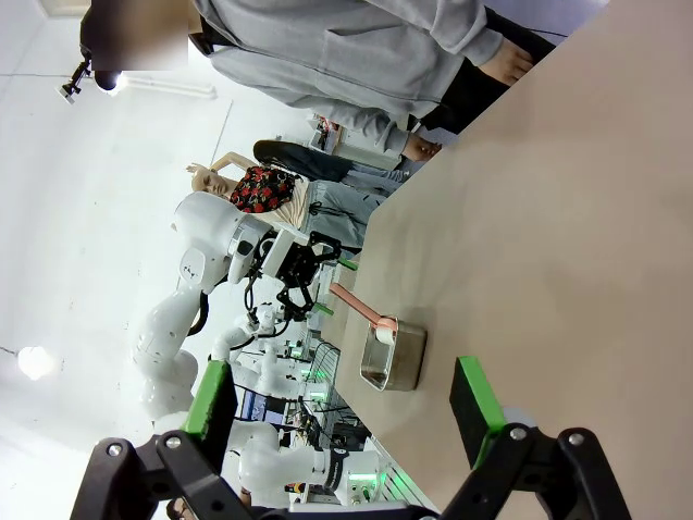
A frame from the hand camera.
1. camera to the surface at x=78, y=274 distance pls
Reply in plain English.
Approximately 3.70 metres.
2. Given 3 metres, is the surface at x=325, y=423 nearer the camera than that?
yes
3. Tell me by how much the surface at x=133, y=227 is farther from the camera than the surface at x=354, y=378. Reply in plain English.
Approximately 2.92 metres.
